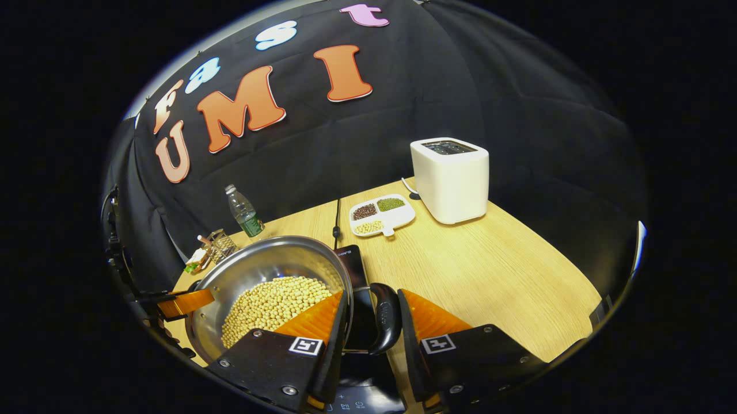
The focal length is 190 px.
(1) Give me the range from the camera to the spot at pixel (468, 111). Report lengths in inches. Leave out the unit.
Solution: 22.2
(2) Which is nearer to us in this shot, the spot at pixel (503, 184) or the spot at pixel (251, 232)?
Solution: spot at pixel (251, 232)
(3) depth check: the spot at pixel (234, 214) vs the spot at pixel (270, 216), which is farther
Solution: spot at pixel (270, 216)
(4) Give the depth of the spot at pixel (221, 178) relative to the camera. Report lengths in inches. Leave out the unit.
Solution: 22.9
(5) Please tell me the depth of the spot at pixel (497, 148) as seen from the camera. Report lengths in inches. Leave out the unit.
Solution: 24.6
